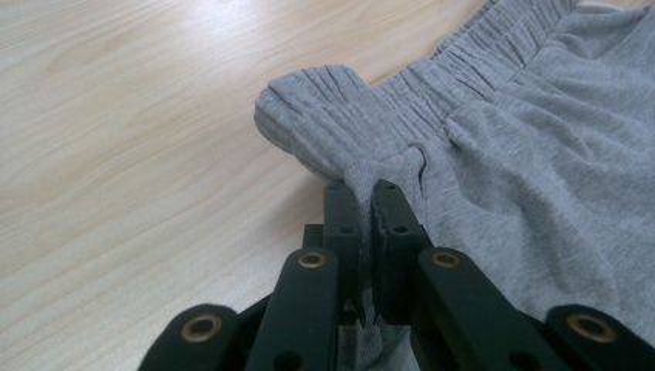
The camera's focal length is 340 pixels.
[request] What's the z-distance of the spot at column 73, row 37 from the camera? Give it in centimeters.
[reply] 20.9 cm
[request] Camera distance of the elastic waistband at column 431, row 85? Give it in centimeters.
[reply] 19.9 cm
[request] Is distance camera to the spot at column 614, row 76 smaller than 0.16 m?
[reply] nope
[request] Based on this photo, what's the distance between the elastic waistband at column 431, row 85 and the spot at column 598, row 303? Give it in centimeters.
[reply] 13.4 cm
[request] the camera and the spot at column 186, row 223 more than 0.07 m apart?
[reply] yep
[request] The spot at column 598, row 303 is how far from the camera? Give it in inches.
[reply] 5.3 in
